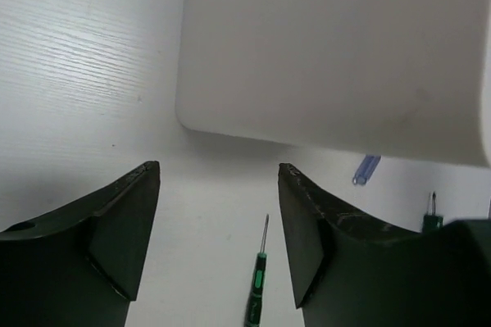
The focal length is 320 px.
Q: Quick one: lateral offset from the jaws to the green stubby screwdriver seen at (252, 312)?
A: right by 3.5 centimetres
